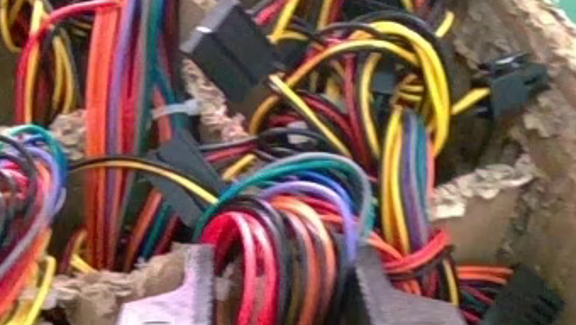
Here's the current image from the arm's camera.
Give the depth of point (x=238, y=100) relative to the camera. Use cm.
18.7 centimeters
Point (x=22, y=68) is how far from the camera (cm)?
21.6 centimeters
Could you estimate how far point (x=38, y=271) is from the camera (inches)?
6.7 inches
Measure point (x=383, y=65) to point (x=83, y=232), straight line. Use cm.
9.0 centimeters
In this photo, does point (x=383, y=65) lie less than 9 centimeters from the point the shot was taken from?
no
